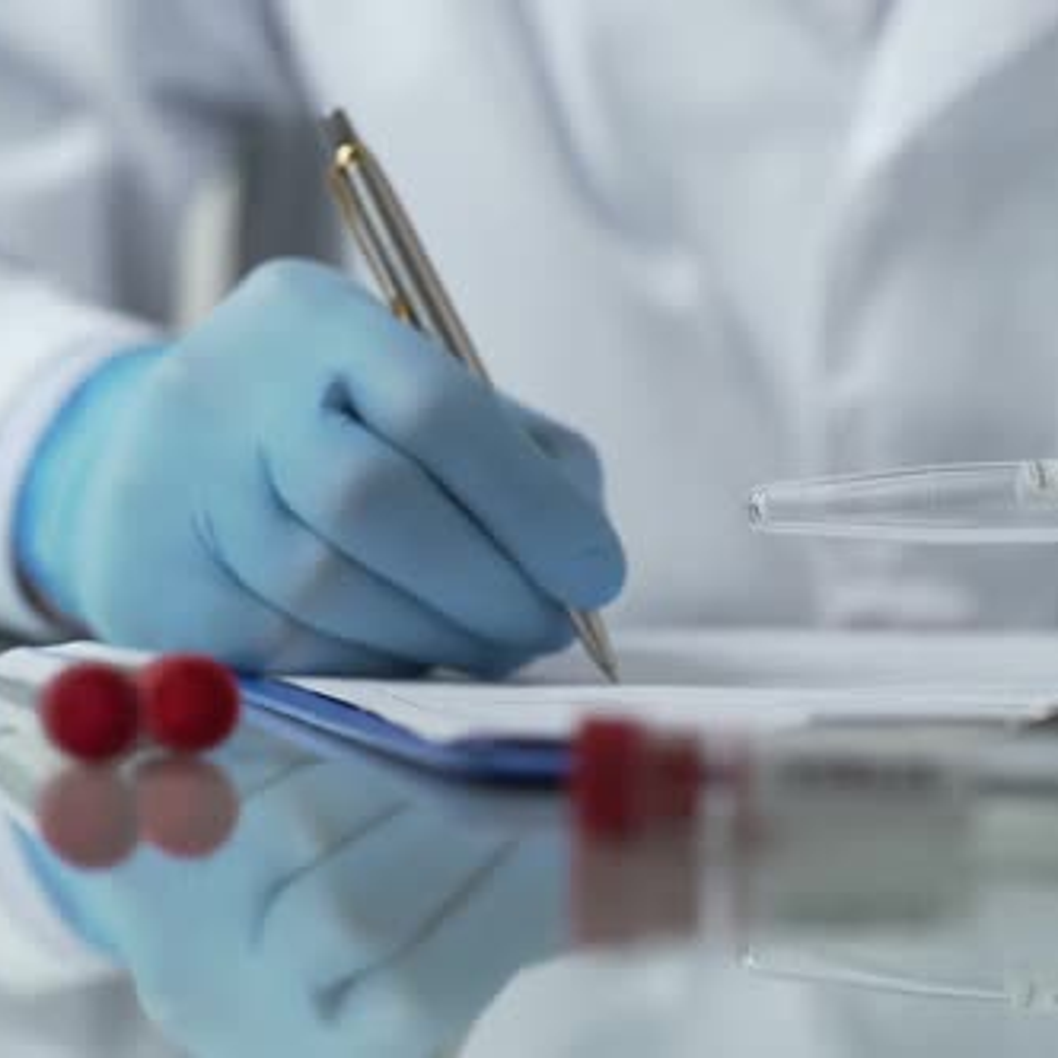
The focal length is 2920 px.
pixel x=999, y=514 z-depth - 588 mm
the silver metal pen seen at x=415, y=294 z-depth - 706 mm
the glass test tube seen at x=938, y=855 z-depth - 472 mm
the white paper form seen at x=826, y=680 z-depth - 638 mm
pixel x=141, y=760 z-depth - 546 mm
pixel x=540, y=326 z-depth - 922 mm
